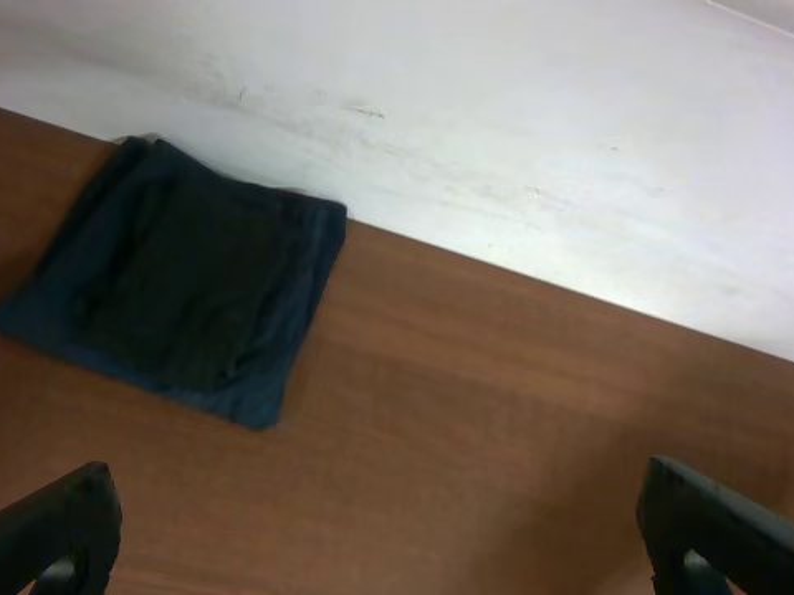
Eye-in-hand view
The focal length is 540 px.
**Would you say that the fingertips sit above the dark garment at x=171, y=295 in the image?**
No.

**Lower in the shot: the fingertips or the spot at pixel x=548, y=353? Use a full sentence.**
The fingertips are lower in the shot.

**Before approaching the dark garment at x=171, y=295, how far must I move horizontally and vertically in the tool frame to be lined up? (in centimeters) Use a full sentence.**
To line the gripper up with the dark garment at x=171, y=295 in its own frame, it should move 19.5 centimeters left and 14.0 centimeters down.

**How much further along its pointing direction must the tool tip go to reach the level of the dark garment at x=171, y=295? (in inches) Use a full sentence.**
In the gripper's forward direction, the gap from the tips to the dark garment at x=171, y=295 measures 14.6 inches.

